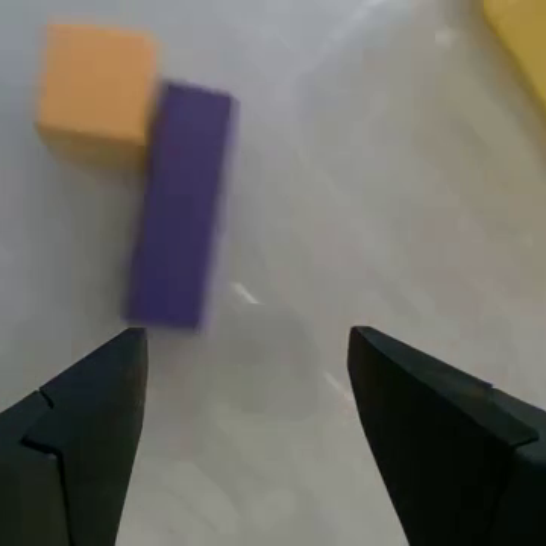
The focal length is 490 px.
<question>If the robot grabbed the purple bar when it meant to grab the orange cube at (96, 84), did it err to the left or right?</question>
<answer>right</answer>
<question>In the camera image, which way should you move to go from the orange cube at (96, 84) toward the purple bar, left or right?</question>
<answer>right</answer>
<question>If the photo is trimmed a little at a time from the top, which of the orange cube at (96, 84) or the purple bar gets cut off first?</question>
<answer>the orange cube</answer>
